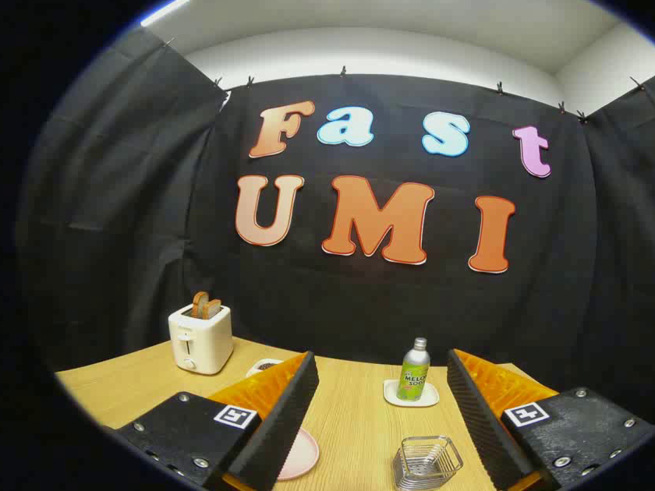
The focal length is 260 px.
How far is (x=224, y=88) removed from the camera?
45.99 inches

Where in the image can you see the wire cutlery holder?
(426, 464)

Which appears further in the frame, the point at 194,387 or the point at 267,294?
the point at 267,294

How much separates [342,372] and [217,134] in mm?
1301

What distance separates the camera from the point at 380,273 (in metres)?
0.858

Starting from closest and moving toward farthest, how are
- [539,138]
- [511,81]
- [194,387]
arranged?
1. [194,387]
2. [539,138]
3. [511,81]

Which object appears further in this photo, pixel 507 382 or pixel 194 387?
pixel 194 387

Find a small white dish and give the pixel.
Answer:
(263,365)

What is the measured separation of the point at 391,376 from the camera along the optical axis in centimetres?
63.4

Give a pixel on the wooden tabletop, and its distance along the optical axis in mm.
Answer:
(353, 426), 392 mm

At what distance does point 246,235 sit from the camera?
1.006 m

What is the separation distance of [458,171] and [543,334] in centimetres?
81.9

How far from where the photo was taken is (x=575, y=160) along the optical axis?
2.191 ft

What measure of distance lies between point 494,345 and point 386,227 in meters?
0.653

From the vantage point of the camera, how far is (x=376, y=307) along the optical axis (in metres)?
0.851

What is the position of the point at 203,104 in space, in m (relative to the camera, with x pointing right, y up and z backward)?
(-0.721, 0.842, -1.049)

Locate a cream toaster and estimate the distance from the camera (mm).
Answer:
(200, 338), 515 mm

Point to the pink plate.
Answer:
(299, 456)

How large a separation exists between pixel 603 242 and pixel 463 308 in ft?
2.379

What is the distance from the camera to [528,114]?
75.1 centimetres

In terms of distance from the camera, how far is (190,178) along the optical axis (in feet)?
3.504

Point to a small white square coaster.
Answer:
[398,397]

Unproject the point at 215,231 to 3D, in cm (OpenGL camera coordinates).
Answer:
(-49.5, 6.8, -104.7)
